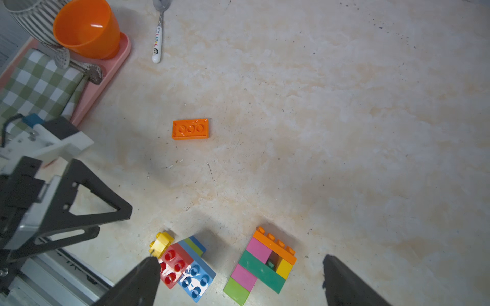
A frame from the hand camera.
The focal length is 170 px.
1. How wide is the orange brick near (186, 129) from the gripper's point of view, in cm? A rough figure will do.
approx. 3 cm
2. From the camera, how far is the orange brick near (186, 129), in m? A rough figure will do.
approx. 0.30 m
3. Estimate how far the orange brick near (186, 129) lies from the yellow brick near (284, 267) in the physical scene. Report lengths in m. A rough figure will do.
approx. 0.25 m
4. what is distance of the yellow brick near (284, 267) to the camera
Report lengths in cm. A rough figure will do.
approx. 22 cm
